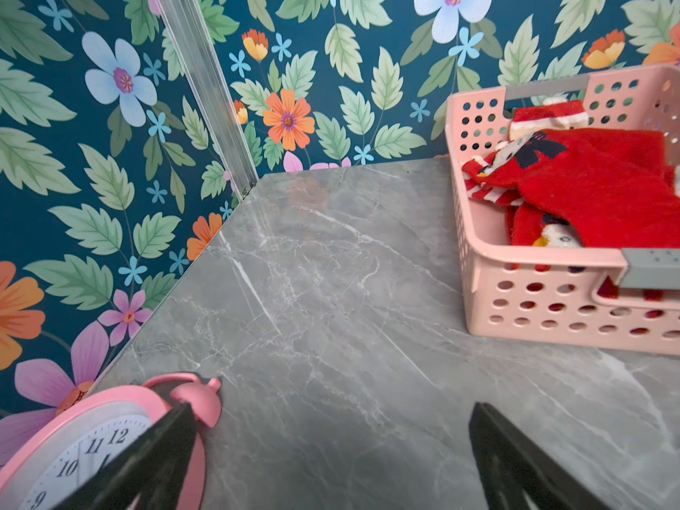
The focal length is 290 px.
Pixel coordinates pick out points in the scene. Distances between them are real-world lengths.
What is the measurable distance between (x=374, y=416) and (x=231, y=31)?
1.617 ft

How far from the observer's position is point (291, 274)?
0.30 m

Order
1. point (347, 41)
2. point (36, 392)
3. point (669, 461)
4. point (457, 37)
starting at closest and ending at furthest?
point (669, 461) < point (36, 392) < point (457, 37) < point (347, 41)

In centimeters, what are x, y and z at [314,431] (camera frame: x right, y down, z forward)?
(-1.6, 10.6, 18.1)

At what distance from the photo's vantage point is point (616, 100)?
12.38 inches

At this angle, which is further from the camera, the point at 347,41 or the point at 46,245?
the point at 347,41

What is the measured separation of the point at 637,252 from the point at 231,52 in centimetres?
50.7

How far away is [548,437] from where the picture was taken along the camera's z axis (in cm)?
15.7

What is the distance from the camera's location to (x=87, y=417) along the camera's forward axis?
0.568 ft

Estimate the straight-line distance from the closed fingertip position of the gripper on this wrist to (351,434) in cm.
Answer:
9.7

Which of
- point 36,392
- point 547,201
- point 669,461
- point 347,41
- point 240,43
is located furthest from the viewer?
point 240,43

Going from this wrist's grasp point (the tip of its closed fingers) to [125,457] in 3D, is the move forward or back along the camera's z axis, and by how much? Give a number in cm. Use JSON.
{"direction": "back", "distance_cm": 2.7}

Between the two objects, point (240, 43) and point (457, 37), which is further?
point (240, 43)

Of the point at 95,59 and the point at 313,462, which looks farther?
the point at 95,59

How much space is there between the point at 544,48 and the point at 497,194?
209mm

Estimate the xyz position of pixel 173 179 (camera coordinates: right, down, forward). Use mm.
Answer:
(-231, -98, 394)

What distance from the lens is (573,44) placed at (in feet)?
1.13

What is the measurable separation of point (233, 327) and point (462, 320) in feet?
0.64

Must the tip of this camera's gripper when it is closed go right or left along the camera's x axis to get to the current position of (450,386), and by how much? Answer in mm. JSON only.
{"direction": "right", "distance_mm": 72}

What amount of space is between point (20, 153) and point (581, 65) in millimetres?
600

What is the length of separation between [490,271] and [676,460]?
0.392ft

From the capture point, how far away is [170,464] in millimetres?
78

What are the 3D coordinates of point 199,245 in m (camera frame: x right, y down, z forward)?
(-0.215, -0.014, 0.434)

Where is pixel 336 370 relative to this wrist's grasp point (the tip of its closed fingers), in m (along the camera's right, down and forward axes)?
(-0.002, 0.029, 0.115)

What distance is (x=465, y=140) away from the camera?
1.235 feet

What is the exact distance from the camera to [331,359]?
0.22m

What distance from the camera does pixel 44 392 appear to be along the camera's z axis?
25.5cm
